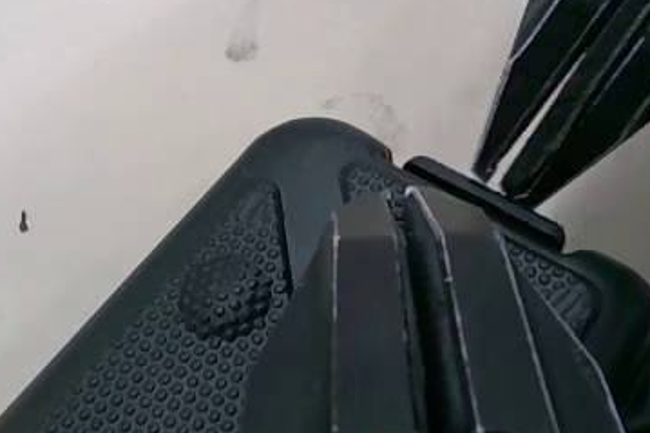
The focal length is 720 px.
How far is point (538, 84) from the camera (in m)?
0.11
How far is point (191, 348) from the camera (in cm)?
10.3
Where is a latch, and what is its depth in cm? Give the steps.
Location: (484, 187)
Edges: (411, 158), (563, 243)
Size in the image = sqrt((563 - 411)^2 + (243 - 158)^2) = 174 px
True size: about 2.9 cm
Distance from the camera = focal length * true size / size in the image = 720 * 2.9 / 174 = 12.0 cm
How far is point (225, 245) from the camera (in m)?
0.10
